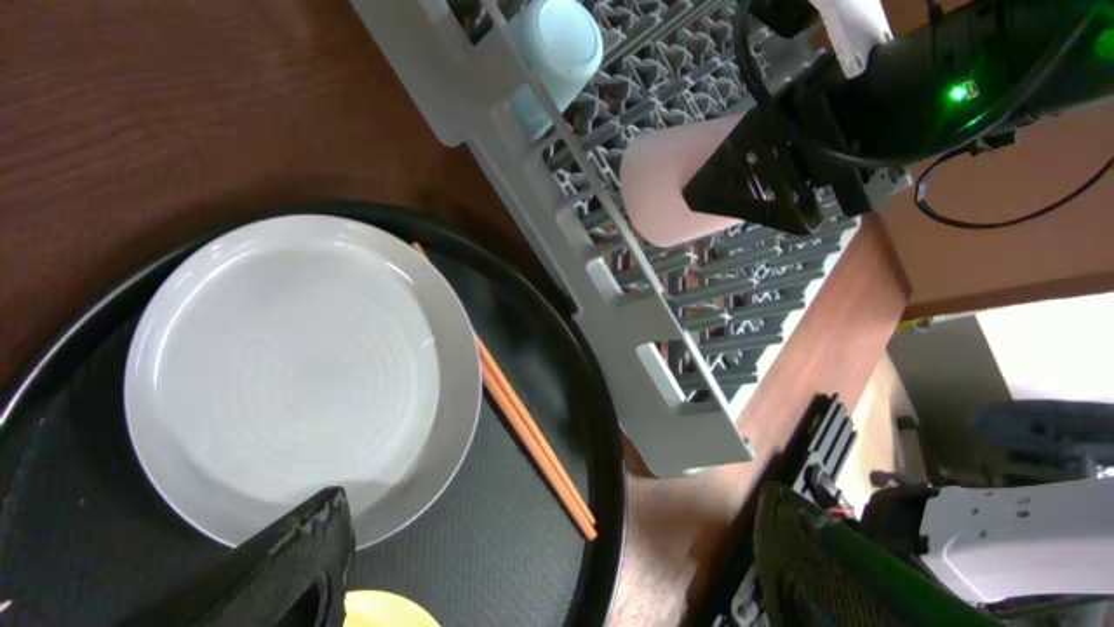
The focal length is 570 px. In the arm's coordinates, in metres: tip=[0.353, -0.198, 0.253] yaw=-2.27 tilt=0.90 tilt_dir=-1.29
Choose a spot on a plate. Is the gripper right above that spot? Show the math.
Plate: pixel (303, 373)
Spot straight below the gripper: (274, 474)
Error right in the image: about 0.008 m
Error up in the image: about 0.057 m
Image right, in the arm's axes = (cos(yaw), sin(yaw)) = (cos(-2.27), sin(-2.27)) = (-0.644, -0.765)
Image up, in the arm's axes = (-sin(yaw), cos(yaw)) = (0.765, -0.644)
Move = error right * image right + error up * image up = 0.008 * (-0.644, -0.765) + 0.057 * (0.765, -0.644) = (0.038, -0.043) m
Target = tip + move = (0.353, -0.198) + (0.038, -0.043) = (0.391, -0.241) m
Distance to move = sqrt(0.038^2 + (-0.043)^2) = 0.057 m
Lined up (within 0.02 m)? 0.057 >= 0.02, so no
